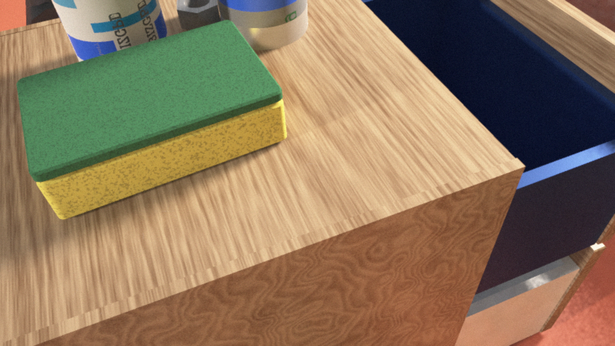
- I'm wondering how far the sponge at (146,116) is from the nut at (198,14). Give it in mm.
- 119 mm.
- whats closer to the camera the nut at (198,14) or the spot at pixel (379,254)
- The spot at pixel (379,254).
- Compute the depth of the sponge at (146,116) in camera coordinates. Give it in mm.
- 222 mm.
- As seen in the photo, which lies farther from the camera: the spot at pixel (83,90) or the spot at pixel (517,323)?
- The spot at pixel (517,323).
